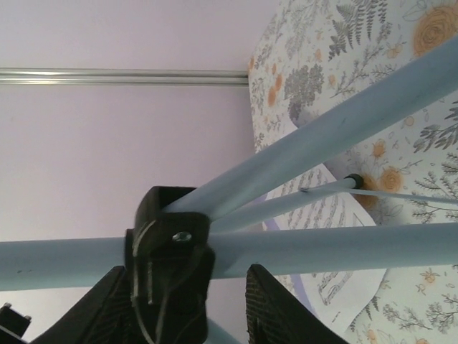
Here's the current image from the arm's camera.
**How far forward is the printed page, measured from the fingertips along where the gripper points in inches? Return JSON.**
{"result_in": 9.8}

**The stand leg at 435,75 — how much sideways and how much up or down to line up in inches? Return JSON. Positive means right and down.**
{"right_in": 2.6, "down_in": -2.4}

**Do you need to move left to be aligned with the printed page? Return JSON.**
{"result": false}

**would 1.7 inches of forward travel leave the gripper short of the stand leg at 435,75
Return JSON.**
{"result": false}

